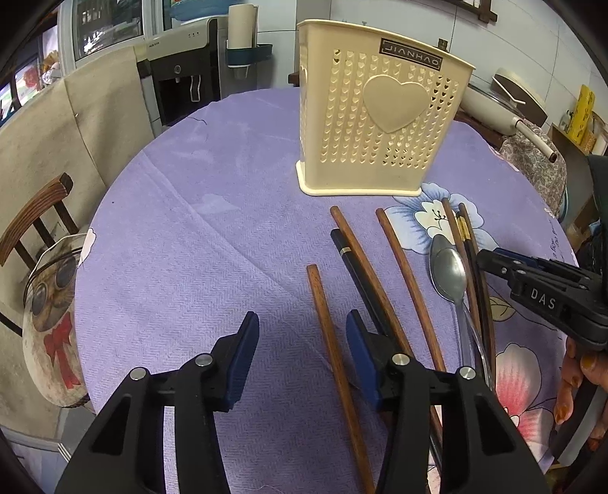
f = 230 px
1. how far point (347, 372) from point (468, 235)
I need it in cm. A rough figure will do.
about 18 cm
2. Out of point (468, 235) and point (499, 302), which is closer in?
point (499, 302)
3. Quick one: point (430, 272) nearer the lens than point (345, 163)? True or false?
true
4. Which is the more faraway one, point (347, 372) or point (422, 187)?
point (422, 187)
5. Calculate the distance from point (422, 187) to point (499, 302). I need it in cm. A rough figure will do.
about 15 cm
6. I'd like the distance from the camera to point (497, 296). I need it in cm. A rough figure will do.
about 16 cm
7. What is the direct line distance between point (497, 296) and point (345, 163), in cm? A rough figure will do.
about 19 cm
